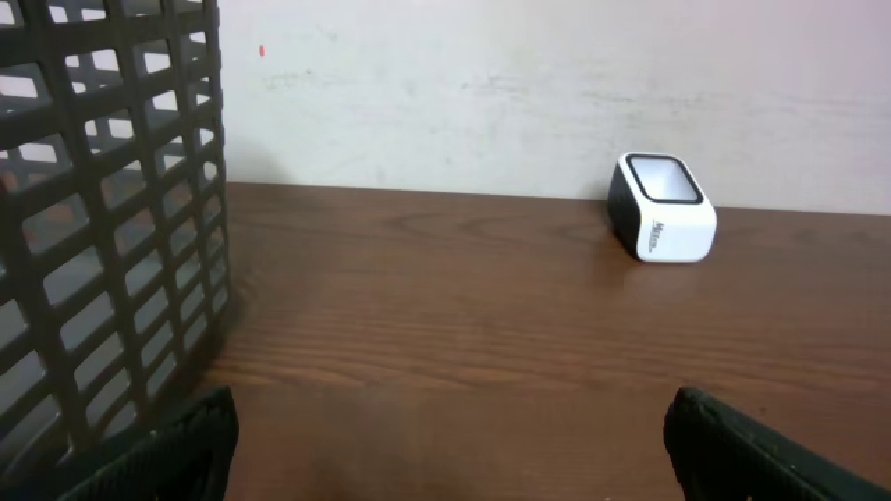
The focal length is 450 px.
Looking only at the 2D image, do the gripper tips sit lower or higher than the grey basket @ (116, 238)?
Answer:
lower
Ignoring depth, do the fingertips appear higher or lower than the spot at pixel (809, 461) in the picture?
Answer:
higher
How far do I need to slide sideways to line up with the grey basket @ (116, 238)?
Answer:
left: 14.2 centimeters
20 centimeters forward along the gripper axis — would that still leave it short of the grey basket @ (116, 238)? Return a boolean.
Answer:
false
